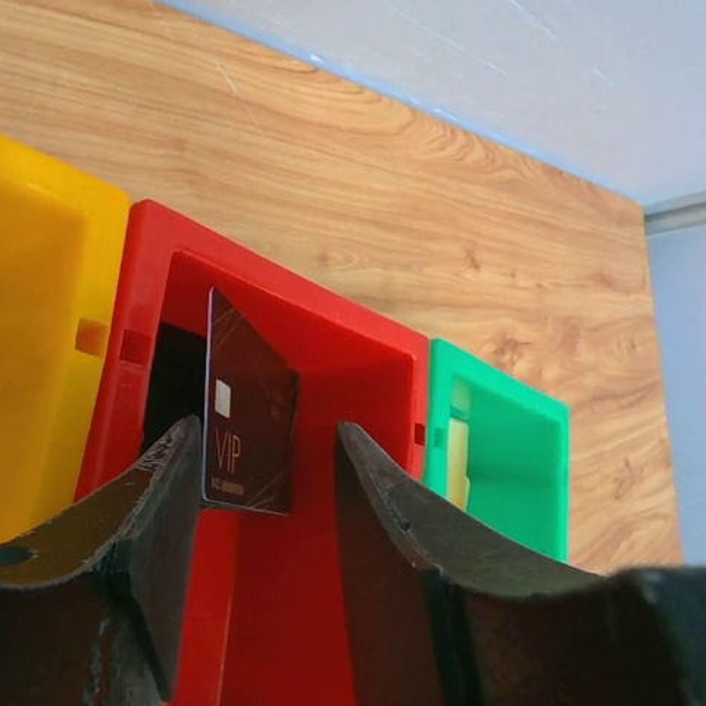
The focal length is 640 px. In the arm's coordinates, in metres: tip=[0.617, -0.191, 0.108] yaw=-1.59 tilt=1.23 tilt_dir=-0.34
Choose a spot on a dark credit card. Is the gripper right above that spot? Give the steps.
Dark credit card: pixel (250, 378)
Spot straight below the gripper: (214, 438)
Error right in the image ≈ 0.020 m
Error up in the image ≈ 0.019 m
Image right, in the arm's axes = (cos(yaw), sin(yaw)) = (cos(-1.59), sin(-1.59)) = (-0.019, -1.000)
Image up, in the arm's axes = (-sin(yaw), cos(yaw)) = (1.000, -0.019)
Move = error right · image right + error up · image up = 0.020 · (-0.019, -1.000) + 0.019 · (1.000, -0.019) = (0.019, -0.020) m
Target = tip + move = (0.617, -0.191) + (0.019, -0.020) = (0.636, -0.211) m
Distance to move = √(0.019² + (-0.020)²) = 0.028 m
Lined up (within 0.02 m)? 0.028 ≥ 0.02, so no
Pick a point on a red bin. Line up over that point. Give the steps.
Red bin: pixel (264, 653)
Spot straight below the gripper: (214, 438)
Error right in the image ≈ 0.063 m
Error up in the image ≈ -0.070 m
Image right, in the arm's axes = (cos(yaw), sin(yaw)) = (cos(-1.59), sin(-1.59)) = (-0.019, -1.000)
Image up, in the arm's axes = (-sin(yaw), cos(yaw)) = (1.000, -0.019)
Move = error right · image right + error up · image up = 0.063 · (-0.019, -1.000) + (-0.070) · (1.000, -0.019) = (-0.071, -0.062) m
Target = tip + move = (0.617, -0.191) + (-0.071, -0.062) = (0.546, -0.253) m
Distance to move = √((-0.071)² + (-0.062)²) = 0.094 m
Already lined up (within 0.02 m)? 0.094 ≥ 0.02, so no
